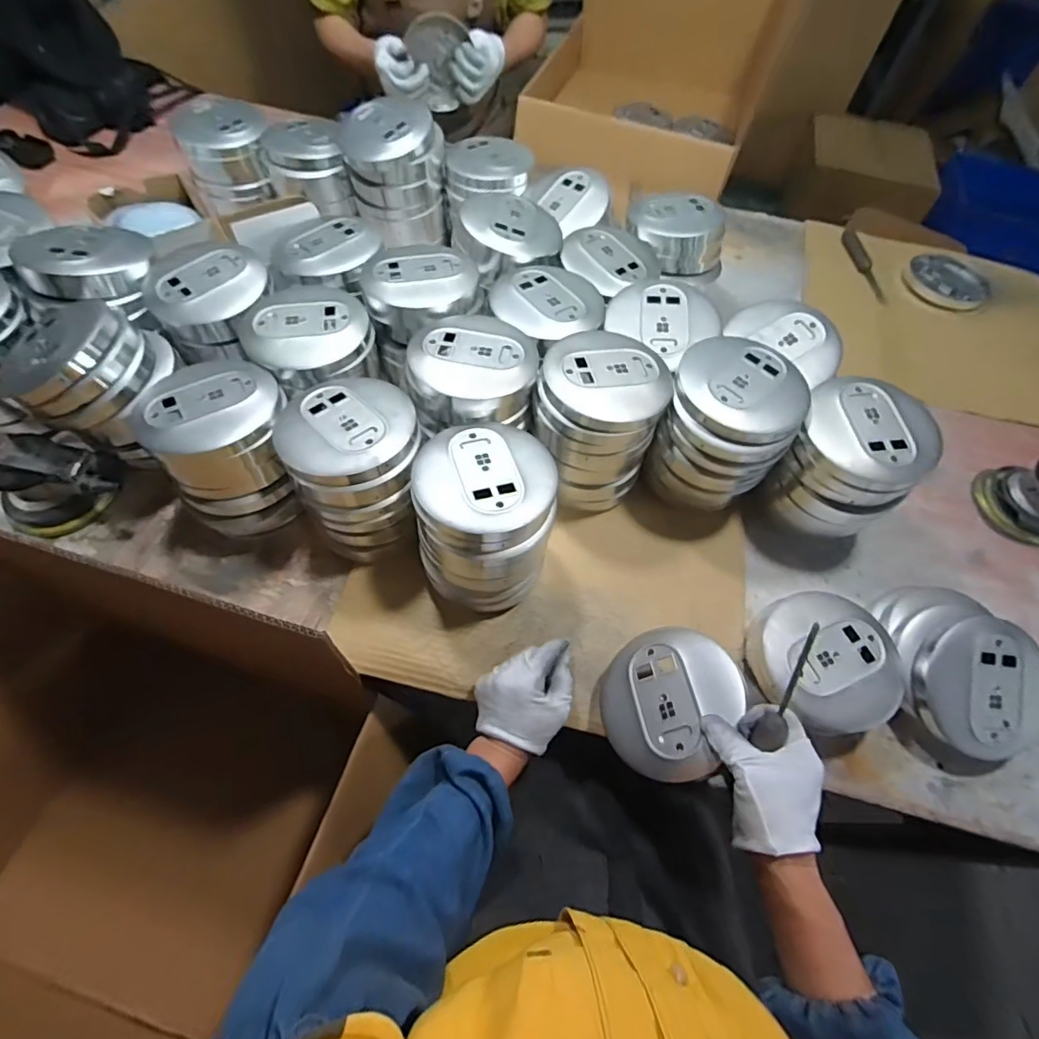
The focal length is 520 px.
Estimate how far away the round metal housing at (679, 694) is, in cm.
49.0
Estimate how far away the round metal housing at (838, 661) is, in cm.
54.3
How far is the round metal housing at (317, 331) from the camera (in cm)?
59.4
